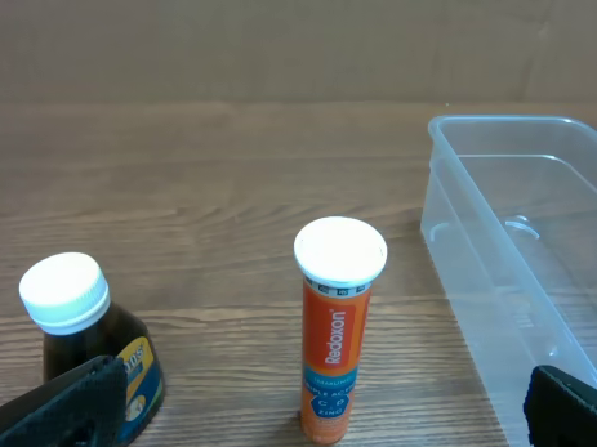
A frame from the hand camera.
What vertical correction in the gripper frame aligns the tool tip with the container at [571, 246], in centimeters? down 9.4 cm
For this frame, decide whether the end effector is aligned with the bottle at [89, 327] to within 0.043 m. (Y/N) N
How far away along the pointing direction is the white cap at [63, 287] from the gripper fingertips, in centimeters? 6.7 cm
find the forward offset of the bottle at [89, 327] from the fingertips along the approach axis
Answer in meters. 0.069 m
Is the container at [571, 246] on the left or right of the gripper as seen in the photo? right
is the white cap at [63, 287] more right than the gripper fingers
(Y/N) N
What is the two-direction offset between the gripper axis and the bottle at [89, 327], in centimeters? left 9.9 cm; down 4.1 cm
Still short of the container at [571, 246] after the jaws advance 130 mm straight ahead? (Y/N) Y
